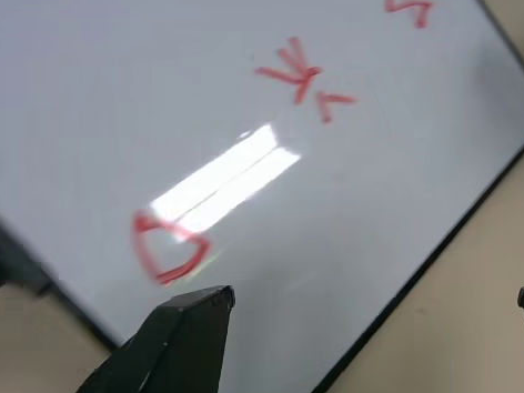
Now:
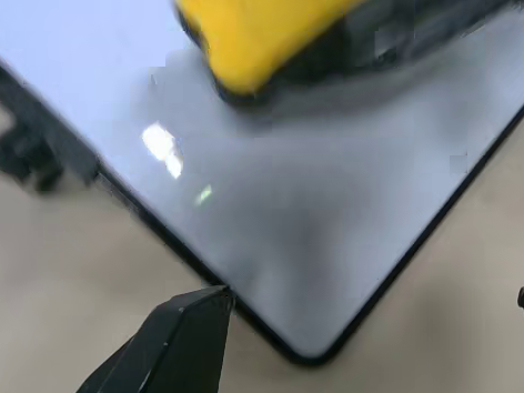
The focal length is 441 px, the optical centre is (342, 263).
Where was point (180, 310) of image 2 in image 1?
on the gripper
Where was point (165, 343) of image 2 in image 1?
on the gripper
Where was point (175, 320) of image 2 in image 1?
on the gripper
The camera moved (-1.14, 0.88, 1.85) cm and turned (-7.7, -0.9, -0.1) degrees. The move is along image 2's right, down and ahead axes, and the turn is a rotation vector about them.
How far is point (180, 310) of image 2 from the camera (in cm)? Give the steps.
Match in image 1: it moves with the camera, so can't triangulate
Depth ≈ 7.7 cm
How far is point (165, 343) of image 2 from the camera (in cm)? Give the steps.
Match in image 1: it moves with the camera, so can't triangulate
Depth ≈ 6.8 cm
